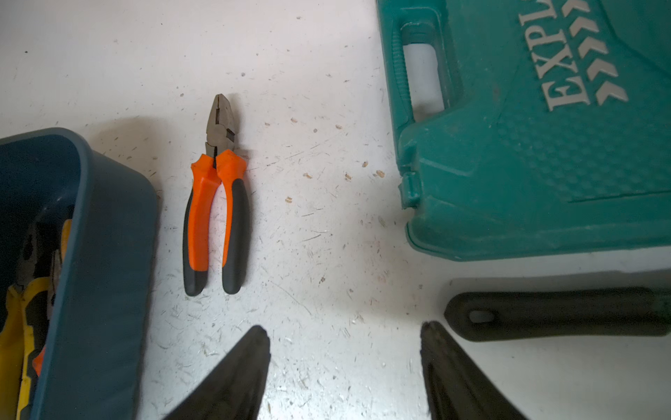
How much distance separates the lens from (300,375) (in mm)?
164

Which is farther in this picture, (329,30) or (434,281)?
(329,30)

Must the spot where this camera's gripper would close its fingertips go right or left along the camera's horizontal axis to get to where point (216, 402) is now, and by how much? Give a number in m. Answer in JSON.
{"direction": "left", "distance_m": 0.036}

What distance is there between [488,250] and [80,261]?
24.1 centimetres

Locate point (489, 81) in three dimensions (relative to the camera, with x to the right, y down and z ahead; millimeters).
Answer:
(86, -67, 135)

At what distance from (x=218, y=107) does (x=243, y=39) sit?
0.097m

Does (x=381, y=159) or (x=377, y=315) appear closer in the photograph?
(x=377, y=315)

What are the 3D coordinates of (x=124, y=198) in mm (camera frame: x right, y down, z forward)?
(-169, -6, 183)

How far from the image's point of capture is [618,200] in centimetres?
10.9

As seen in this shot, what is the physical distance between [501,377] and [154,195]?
0.298m

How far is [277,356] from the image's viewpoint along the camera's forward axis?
0.170m

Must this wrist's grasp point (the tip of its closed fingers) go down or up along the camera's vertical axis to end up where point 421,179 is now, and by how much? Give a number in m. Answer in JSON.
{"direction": "up", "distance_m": 0.065}

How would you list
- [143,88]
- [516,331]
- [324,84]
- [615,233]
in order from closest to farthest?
[615,233], [516,331], [324,84], [143,88]

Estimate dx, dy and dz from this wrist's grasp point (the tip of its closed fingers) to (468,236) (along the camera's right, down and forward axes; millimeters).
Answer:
(59, -37, 23)

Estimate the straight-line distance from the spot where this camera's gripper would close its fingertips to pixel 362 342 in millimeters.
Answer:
78

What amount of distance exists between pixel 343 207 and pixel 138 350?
193mm

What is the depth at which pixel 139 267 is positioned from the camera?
0.192 metres

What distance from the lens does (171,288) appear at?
7.87 inches

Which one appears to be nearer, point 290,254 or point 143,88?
point 290,254

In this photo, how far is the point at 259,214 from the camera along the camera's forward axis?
7.90 inches

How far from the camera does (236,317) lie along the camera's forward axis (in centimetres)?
18.3

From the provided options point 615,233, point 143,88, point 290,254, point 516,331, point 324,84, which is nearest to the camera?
point 615,233

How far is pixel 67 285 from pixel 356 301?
182mm

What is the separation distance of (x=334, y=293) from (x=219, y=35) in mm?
288

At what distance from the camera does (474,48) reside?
0.466ft

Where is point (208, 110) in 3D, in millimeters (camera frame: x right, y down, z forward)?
(-135, -92, 240)

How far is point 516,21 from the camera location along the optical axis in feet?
0.464
